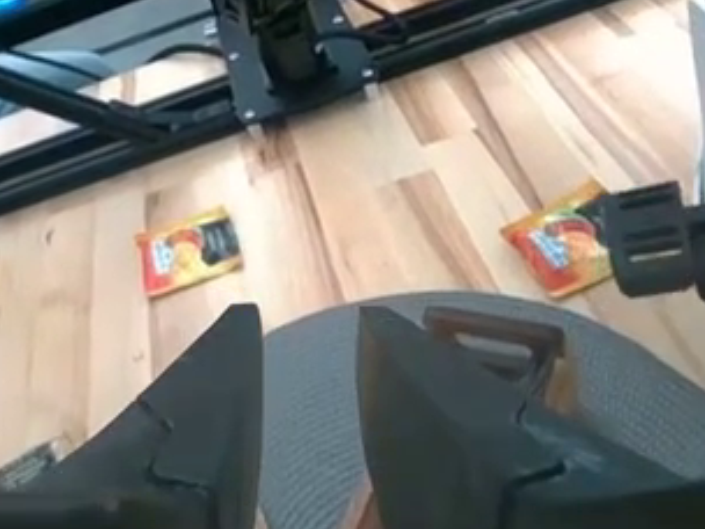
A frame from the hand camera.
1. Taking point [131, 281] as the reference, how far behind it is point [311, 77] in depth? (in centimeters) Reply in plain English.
9.2 cm farther.
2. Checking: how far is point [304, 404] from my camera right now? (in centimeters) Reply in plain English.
Estimated at 45.7 cm.
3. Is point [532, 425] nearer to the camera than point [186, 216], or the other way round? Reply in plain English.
Looks like point [532, 425].
